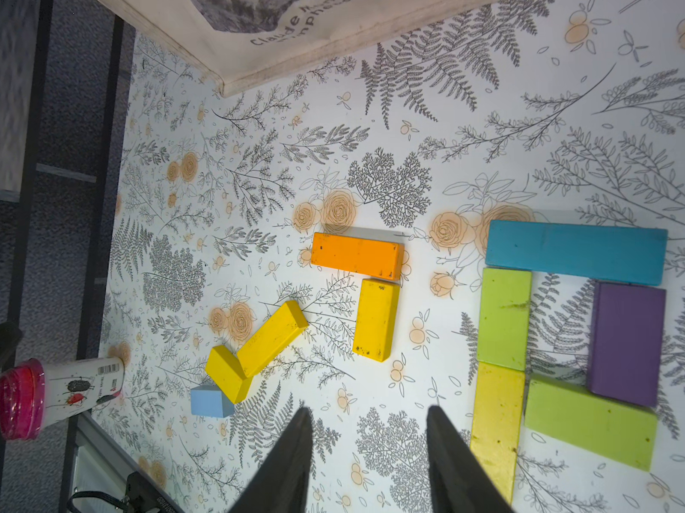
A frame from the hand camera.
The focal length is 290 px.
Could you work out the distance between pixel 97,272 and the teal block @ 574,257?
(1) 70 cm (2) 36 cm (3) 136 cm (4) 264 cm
1

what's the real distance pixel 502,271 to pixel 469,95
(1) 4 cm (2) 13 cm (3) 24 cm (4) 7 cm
2

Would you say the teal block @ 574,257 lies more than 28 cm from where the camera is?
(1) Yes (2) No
2

